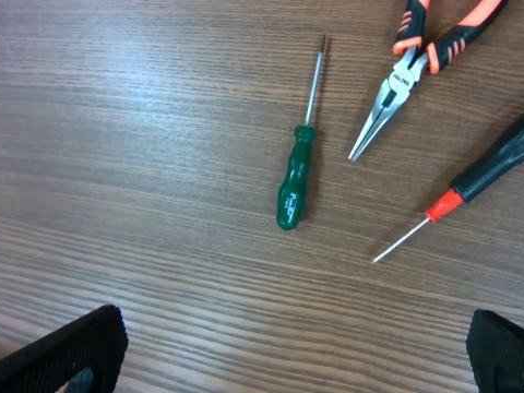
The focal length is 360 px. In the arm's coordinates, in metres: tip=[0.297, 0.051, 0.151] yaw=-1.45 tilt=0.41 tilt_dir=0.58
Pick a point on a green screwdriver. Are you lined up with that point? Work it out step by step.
Green screwdriver: at (293, 192)
Spot straight below the gripper: (340, 229)
Error right in the picture ≈ -0.032 m
Error up in the picture ≈ 0.027 m
Picture right, in the arm's axes = (cos(yaw), sin(yaw)) = (cos(-1.45), sin(-1.45)) = (0.121, -0.993)
Picture up, in the arm's axes = (-sin(yaw), cos(yaw)) = (0.993, 0.121)
Move = error right * picture right + error up * picture up = -0.032 * (0.121, -0.993) + 0.027 * (0.993, 0.121) = (0.023, 0.035) m
New position = tip + move = (0.297, 0.051) + (0.023, 0.035) = (0.320, 0.086) m
Length of the move = sqrt(0.023^2 + 0.035^2) = 0.042 m
Lined up (within 0.02 m)? 0.042 >= 0.02, so no
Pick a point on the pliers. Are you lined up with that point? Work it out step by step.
Pliers: at (438, 55)
Spot straight below the gripper: (340, 229)
Error right in the picture ≈ 0.060 m
Error up in the picture ≈ 0.115 m
Picture right, in the arm's axes = (cos(yaw), sin(yaw)) = (cos(-1.45), sin(-1.45)) = (0.121, -0.993)
Picture up, in the arm's axes = (-sin(yaw), cos(yaw)) = (0.993, 0.121)
Move = error right * picture right + error up * picture up = 0.060 * (0.121, -0.993) + 0.115 * (0.993, 0.121) = (0.121, -0.046) m
New position = tip + move = (0.297, 0.051) + (0.121, -0.046) = (0.418, 0.005) m
Length of the move = sqrt(0.121^2 + (-0.046)^2) = 0.129 m
Lined up (within 0.02 m)? 0.129 >= 0.02, so no
